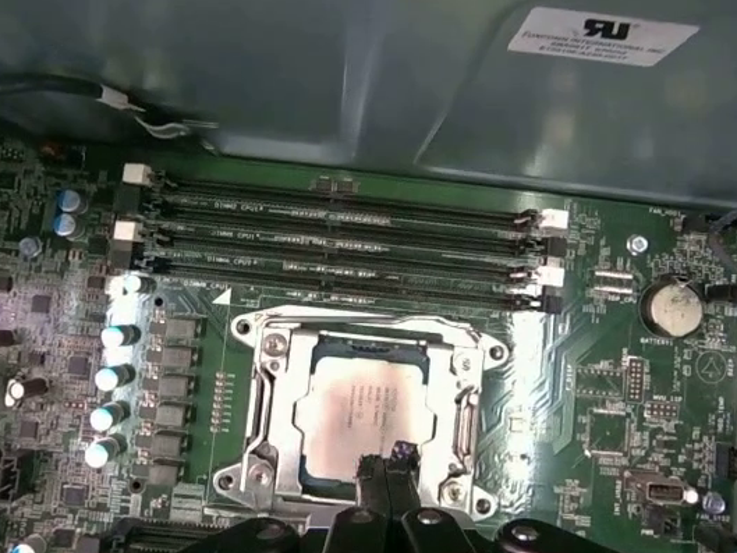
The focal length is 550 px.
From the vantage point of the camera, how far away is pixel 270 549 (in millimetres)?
97

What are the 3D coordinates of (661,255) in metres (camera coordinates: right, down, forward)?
(0.115, -0.008, 0.219)

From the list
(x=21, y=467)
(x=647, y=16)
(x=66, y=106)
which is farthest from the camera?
(x=21, y=467)

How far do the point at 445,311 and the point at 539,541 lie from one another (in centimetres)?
11.1

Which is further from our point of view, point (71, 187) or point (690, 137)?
point (71, 187)

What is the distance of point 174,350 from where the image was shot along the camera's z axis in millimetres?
196

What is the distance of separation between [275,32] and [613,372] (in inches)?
6.88

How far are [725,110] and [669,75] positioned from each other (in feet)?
0.087

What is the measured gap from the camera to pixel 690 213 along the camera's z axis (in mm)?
221

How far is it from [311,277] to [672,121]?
0.407ft

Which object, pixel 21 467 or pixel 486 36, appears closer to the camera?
pixel 486 36

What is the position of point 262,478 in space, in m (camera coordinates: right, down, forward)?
(-0.038, 0.072, 0.198)

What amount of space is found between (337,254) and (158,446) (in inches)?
3.70

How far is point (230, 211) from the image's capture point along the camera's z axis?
0.206 metres

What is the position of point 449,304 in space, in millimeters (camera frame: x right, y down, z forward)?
(30, 10, 210)

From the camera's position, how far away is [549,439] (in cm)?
21.1

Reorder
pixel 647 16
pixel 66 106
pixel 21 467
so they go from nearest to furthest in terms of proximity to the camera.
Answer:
pixel 647 16 < pixel 66 106 < pixel 21 467

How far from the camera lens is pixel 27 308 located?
0.656 ft

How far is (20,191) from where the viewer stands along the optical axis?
0.202 m

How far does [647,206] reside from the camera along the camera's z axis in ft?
0.722

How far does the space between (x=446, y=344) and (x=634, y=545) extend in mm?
105

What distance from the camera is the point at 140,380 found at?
201 mm
